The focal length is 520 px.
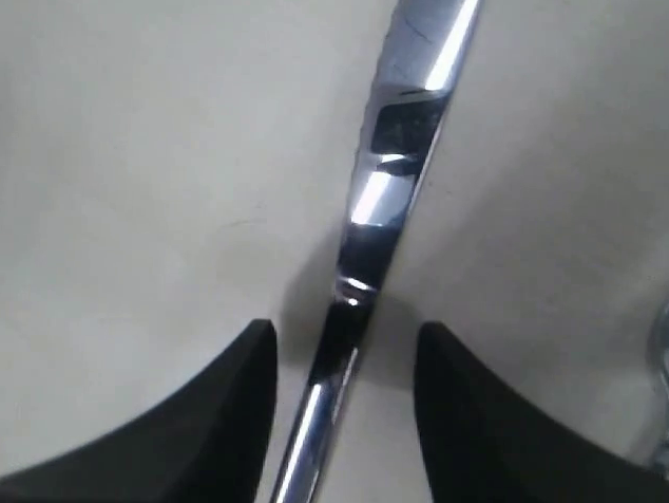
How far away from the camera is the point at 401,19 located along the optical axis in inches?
4.43

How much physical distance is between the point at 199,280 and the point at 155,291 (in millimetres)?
13

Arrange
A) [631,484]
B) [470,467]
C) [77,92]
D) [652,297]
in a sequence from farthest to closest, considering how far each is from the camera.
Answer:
[77,92] → [652,297] → [470,467] → [631,484]

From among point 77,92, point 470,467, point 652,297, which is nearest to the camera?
point 470,467

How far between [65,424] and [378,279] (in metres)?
0.103

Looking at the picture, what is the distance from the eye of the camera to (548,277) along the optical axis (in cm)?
11.6

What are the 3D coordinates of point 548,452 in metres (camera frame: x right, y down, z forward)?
(0.028, 0.026, 0.069)

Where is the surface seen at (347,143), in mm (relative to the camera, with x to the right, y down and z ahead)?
(3, -25, 120)

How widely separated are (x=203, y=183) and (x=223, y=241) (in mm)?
15

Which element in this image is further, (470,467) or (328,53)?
(328,53)

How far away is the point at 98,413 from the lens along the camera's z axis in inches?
5.97

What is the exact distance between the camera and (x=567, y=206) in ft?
0.369

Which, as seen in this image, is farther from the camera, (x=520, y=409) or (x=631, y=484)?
(x=520, y=409)

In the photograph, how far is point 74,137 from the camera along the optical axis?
13.6 cm

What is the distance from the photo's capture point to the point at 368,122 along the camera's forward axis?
0.118m

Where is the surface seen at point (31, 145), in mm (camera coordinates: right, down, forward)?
(-81, -28, 139)

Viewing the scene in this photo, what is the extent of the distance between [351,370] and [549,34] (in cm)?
8.8

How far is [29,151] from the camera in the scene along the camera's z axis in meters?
0.140

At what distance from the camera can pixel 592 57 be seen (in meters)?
0.106

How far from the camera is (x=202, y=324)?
138 mm
